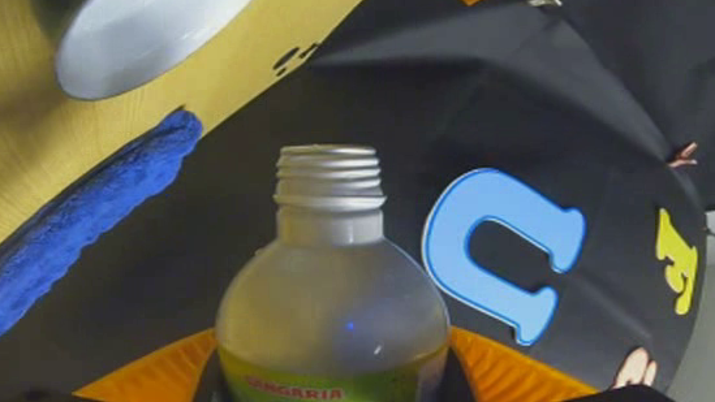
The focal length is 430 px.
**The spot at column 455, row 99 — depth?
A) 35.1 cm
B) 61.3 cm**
B

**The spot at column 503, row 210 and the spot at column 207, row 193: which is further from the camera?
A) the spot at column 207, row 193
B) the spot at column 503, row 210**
B

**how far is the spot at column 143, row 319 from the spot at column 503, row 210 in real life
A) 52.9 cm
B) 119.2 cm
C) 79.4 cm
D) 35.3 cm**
A

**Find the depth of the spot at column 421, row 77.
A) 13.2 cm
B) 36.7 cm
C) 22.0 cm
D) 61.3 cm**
D

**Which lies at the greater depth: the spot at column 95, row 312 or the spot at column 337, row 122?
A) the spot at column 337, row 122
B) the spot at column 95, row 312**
A

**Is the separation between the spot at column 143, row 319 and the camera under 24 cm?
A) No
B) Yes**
A

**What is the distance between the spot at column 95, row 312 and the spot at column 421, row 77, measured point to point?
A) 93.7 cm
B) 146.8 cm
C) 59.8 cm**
C

